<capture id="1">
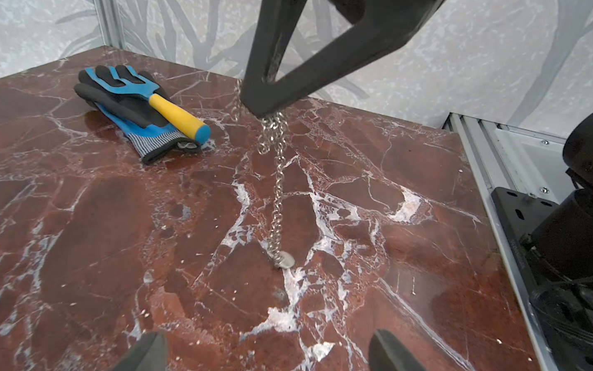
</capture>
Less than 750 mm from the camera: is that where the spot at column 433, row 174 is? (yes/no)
Yes
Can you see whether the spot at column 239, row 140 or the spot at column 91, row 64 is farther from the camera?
spot at column 91, row 64
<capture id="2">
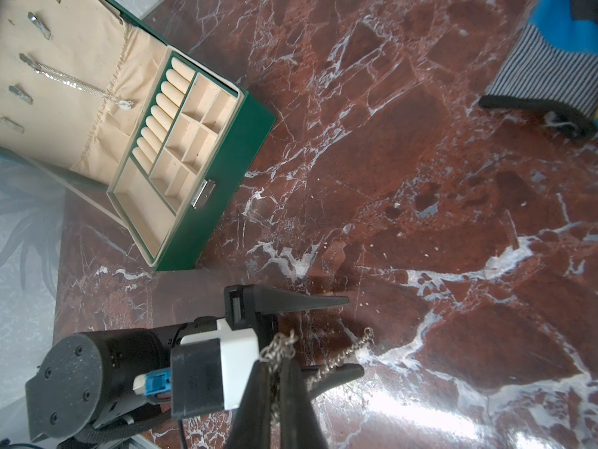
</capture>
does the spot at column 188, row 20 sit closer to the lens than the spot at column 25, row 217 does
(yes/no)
Yes
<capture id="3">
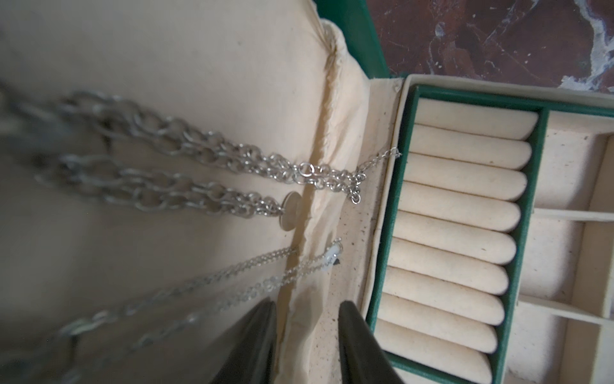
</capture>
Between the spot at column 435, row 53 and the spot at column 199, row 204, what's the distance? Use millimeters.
214
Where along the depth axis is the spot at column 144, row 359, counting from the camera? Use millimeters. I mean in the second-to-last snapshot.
175
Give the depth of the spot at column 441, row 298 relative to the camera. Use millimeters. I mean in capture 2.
221
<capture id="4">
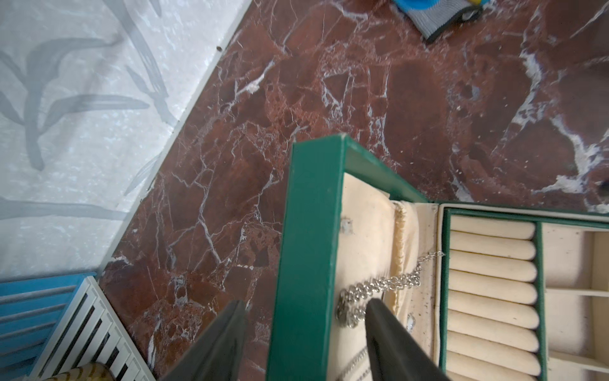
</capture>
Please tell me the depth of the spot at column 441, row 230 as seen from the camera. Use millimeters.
197
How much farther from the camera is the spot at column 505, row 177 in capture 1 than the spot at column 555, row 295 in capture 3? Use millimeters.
282
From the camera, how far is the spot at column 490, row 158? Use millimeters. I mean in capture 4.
246
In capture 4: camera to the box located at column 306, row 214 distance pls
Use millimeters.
88
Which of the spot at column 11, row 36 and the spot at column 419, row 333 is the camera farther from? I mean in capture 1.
spot at column 11, row 36
